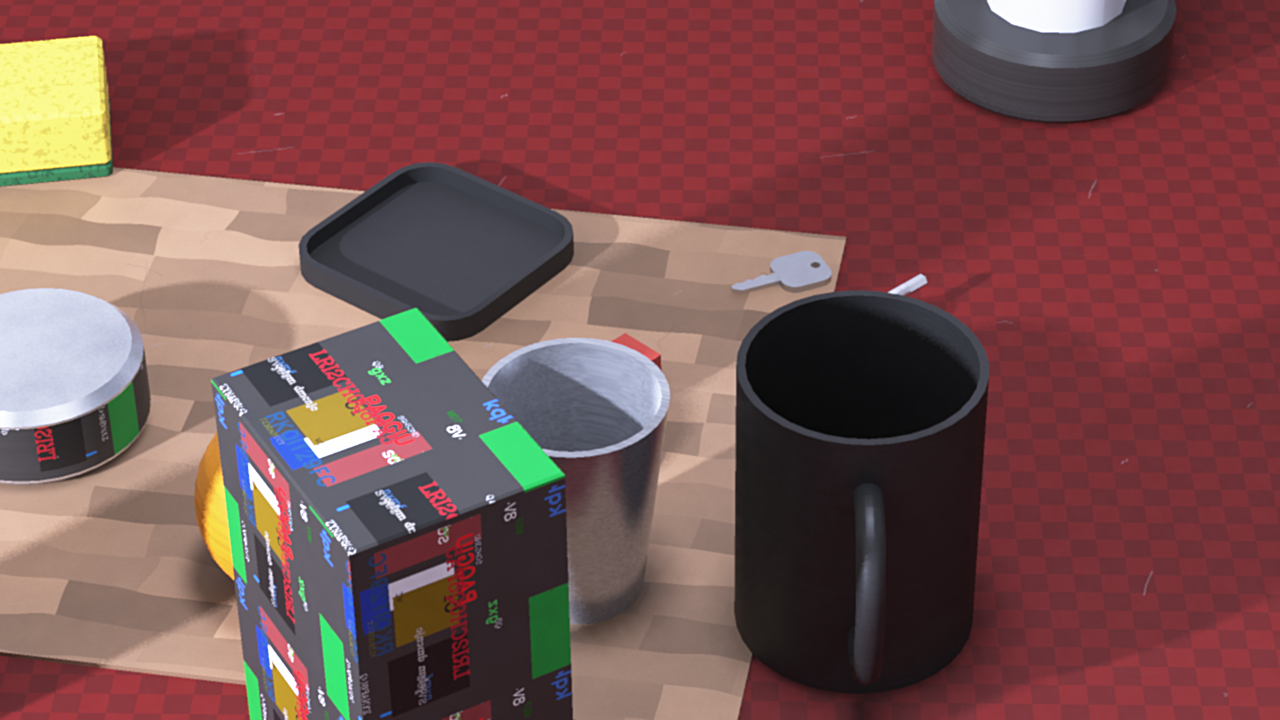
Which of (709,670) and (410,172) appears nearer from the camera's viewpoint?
(709,670)

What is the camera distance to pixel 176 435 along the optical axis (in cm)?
126.1

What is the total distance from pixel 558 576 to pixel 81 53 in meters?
0.51

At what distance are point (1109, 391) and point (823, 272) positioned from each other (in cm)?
13.0

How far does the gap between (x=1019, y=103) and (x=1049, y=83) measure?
1.7 centimetres

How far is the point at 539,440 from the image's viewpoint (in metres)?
1.18

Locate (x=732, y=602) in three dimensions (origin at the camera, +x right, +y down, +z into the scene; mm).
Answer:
(33, 87, 1182)

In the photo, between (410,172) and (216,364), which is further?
(410,172)

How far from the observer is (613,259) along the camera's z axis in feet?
4.42

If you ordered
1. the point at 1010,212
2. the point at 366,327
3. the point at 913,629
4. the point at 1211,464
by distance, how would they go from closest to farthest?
the point at 366,327 → the point at 913,629 → the point at 1211,464 → the point at 1010,212

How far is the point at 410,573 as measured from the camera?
0.96m

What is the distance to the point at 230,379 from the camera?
1.01m

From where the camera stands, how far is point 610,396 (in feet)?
3.85

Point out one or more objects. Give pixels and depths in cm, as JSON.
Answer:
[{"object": "tray", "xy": [437, 249], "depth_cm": 135.0}, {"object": "cup", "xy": [599, 483], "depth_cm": 112.4}]

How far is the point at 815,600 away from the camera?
1.12 metres

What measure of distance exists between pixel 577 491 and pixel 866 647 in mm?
116

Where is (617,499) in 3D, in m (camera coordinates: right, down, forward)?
(-0.008, 0.048, 1.134)

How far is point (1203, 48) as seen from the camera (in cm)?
147.4
